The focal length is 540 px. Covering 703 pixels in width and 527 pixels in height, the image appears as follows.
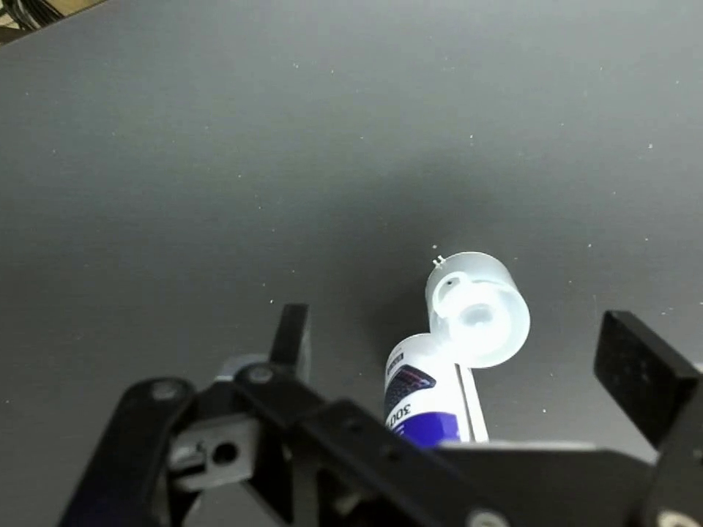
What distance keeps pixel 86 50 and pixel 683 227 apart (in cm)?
39.5

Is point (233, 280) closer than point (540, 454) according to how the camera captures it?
No

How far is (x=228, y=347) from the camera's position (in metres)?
0.400

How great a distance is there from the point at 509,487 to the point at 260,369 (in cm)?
5.5

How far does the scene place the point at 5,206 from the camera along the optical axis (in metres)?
0.379

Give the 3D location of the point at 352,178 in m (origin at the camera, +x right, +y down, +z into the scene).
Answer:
(0.001, -0.056, 0.350)

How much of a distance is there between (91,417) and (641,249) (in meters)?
0.428

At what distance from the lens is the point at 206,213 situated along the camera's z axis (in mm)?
367

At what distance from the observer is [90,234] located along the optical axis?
1.247ft

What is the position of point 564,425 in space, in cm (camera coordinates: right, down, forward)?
(15.9, 12.1, 39.8)

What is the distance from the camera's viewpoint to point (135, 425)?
96 mm

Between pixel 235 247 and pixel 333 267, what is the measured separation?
0.228ft

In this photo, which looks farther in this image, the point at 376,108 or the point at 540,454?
the point at 376,108

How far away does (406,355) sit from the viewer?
1.171ft

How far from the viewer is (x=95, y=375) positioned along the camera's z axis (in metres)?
0.419

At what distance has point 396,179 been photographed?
348 mm

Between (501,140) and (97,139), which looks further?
(97,139)

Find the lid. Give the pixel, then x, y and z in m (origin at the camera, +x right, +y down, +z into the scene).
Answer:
(478, 314), at (0.076, 0.030, 0.321)
